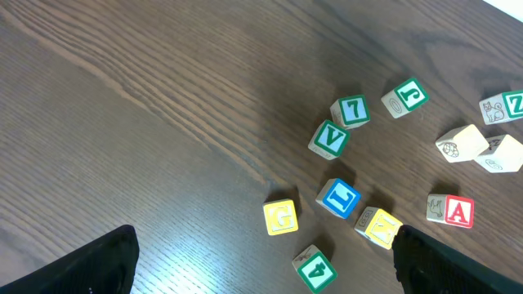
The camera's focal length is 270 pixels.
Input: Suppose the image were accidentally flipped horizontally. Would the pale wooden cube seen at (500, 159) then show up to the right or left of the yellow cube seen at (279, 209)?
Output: Left.
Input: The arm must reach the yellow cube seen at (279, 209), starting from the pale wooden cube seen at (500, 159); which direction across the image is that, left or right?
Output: Left.
